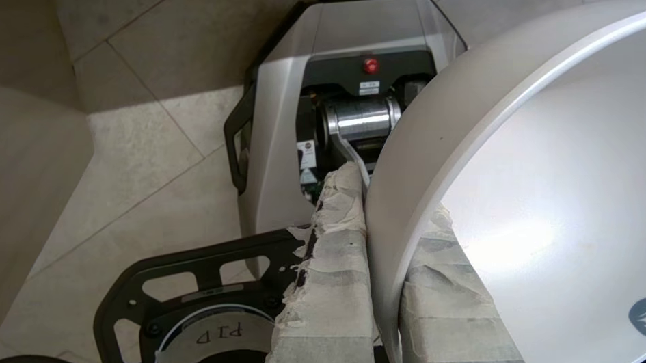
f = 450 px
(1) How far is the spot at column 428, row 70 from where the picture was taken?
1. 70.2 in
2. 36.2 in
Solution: 2.
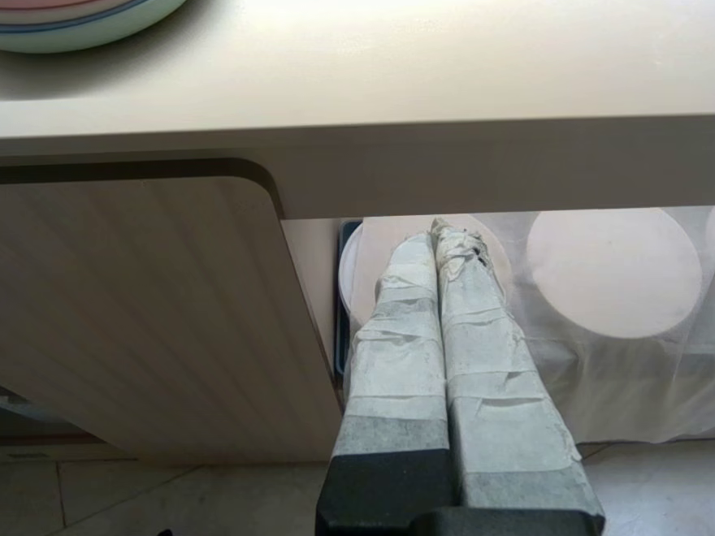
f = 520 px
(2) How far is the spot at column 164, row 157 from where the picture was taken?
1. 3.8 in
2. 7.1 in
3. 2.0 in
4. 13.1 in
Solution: 4.
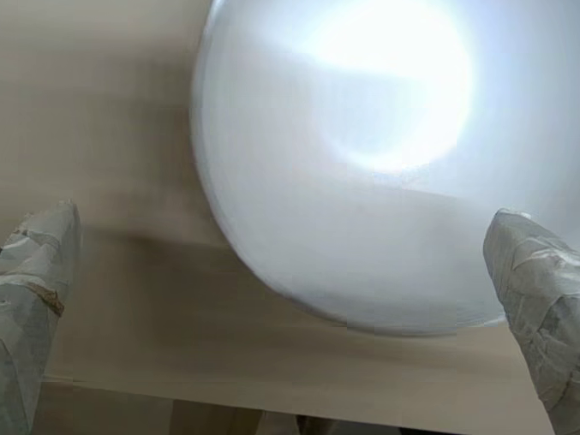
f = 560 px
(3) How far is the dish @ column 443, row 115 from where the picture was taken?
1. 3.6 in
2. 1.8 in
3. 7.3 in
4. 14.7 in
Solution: 3.
